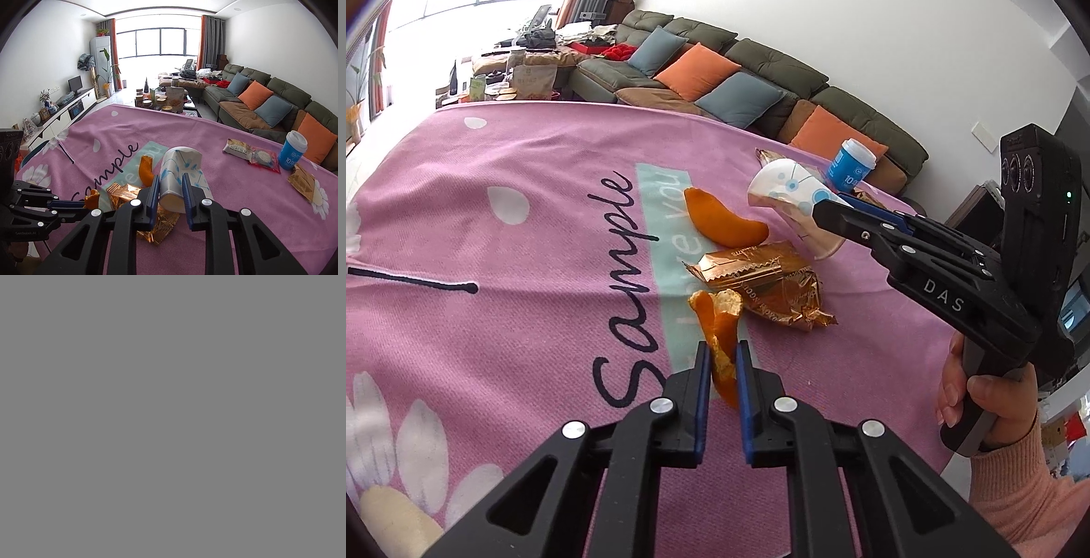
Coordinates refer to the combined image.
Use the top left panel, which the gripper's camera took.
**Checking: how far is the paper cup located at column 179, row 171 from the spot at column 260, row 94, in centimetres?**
163.9 centimetres.

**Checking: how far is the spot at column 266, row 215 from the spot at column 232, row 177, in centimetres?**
8.7 centimetres.

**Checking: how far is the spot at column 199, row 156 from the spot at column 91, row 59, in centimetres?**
322.7 centimetres.

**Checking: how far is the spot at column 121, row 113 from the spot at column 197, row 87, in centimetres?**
201.0 centimetres.

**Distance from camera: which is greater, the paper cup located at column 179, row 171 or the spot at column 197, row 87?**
The spot at column 197, row 87.

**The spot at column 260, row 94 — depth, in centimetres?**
118.5 centimetres.

